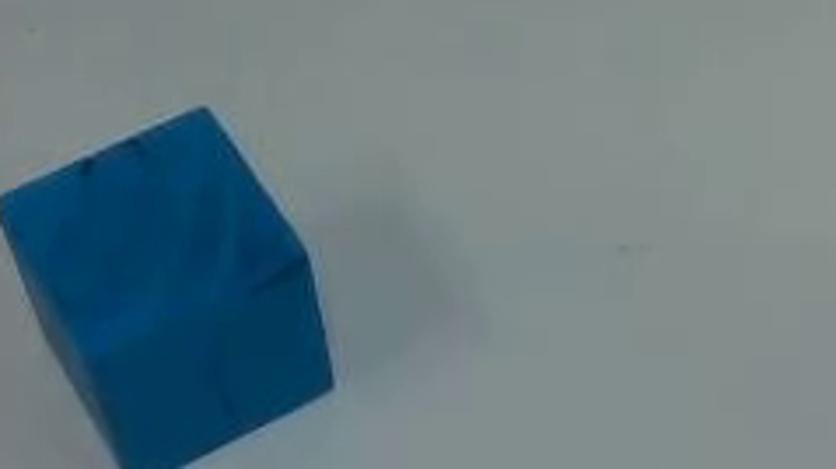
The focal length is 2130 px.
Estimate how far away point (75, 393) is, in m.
0.468
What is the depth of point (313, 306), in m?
0.441
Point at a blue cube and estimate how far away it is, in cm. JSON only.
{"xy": [169, 274], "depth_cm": 42.7}
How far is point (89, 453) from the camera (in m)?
0.458
